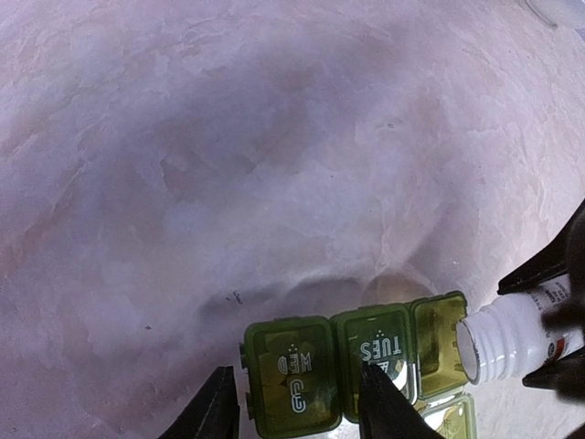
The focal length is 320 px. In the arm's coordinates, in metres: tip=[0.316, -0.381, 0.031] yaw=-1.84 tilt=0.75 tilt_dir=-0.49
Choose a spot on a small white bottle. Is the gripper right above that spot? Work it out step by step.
Small white bottle: at (505, 342)
Going straight down, the gripper lands at: (297, 379)
Gap right in the image ~ 0.066 m
Gap up in the image ~ 0.006 m
Image right, in the arm's axes = (cos(yaw), sin(yaw)) = (cos(-1.84), sin(-1.84)) = (-0.266, -0.964)
Image up, in the arm's axes = (-sin(yaw), cos(yaw)) = (0.964, -0.266)
Move = gap right * image right + gap up * image up = 0.066 * (-0.266, -0.964) + 0.006 * (0.964, -0.266) = (-0.012, -0.065) m
Target = tip + move = (0.316, -0.381) + (-0.012, -0.065) = (0.304, -0.446) m
Distance to move = sqrt((-0.012)**2 + (-0.065)**2) = 0.066 m
Lined up (within 0.02 m)? 0.066 >= 0.02, so no
